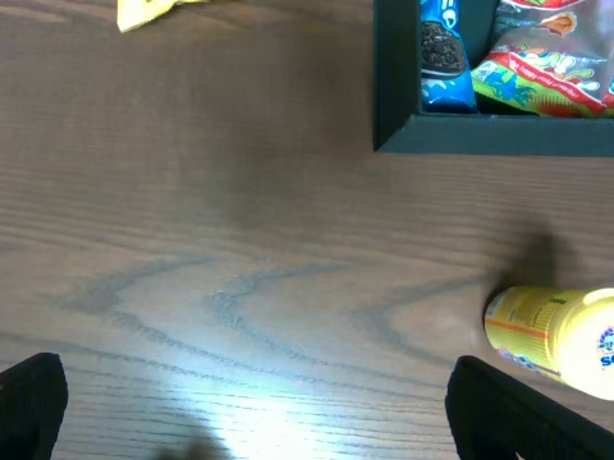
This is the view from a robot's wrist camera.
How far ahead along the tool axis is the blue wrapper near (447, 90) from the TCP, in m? 0.201
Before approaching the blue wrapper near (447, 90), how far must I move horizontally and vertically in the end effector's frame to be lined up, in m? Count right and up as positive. (0.122, 0.037)
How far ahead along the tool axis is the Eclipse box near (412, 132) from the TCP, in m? 0.197
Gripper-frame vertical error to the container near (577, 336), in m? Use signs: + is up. -0.071
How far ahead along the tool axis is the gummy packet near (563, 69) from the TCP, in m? 0.219
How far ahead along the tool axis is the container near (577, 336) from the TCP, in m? 0.097
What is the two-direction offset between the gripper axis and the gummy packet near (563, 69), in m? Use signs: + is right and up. (0.205, 0.048)
